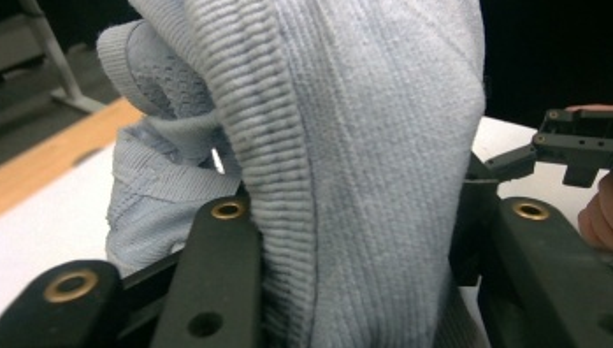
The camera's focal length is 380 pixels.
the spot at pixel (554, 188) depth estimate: 14 inches
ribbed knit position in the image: (355, 173)
